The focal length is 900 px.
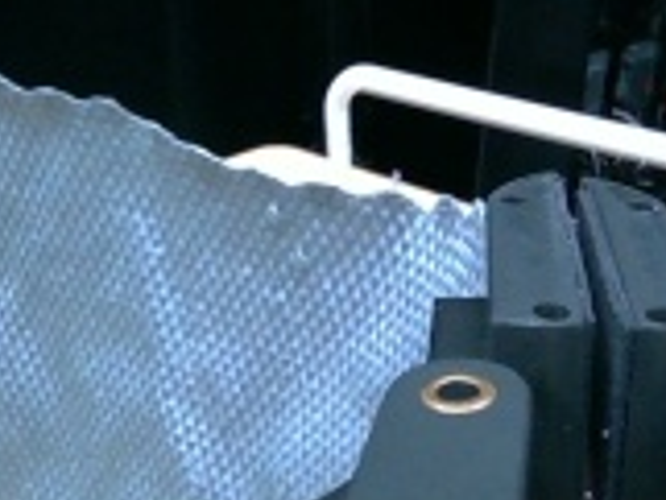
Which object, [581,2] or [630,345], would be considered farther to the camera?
[581,2]

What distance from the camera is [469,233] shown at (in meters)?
0.115

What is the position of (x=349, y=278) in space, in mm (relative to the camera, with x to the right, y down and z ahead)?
(3, 4, 135)

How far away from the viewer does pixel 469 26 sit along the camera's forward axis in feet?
5.226

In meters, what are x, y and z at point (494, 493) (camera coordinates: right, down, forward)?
(0.011, 0.016, 0.060)

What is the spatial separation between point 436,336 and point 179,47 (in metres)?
1.397

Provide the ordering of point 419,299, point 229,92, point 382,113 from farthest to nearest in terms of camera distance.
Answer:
point 382,113
point 229,92
point 419,299

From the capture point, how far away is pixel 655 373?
0.247ft

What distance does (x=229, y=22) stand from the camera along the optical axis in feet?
4.872

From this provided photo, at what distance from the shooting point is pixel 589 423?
0.084m

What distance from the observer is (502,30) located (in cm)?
158.0

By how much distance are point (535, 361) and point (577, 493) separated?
0.014 m

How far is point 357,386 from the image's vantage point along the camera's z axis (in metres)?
0.134

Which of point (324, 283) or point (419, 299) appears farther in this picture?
point (324, 283)

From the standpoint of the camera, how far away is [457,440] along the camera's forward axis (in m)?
0.066

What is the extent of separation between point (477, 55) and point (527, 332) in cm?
159.5

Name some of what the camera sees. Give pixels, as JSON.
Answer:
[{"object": "cloth", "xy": [72, 365]}]

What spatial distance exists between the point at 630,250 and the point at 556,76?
63.21 inches
